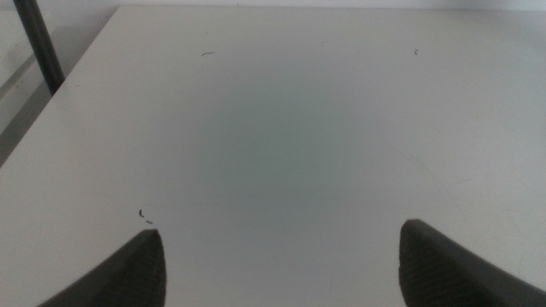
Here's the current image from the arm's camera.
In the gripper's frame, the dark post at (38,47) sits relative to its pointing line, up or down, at 1.1 in up.
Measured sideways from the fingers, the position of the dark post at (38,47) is 9.2 in left.
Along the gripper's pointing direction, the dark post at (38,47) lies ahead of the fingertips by 11.7 in.
